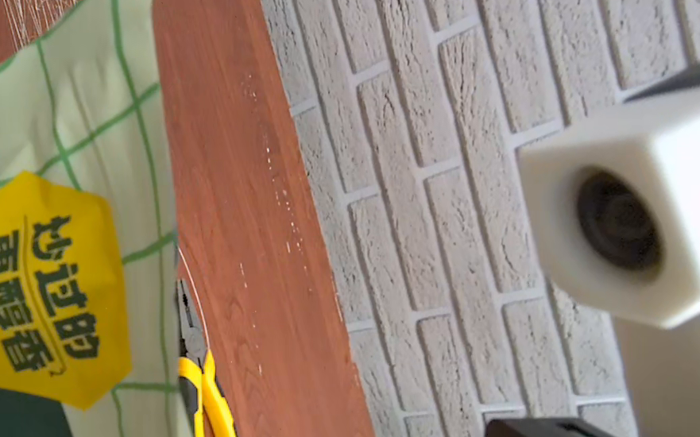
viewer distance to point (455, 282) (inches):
25.6
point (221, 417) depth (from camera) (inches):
15.3
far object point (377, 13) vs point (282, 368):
point (377, 13)
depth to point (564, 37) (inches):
23.4
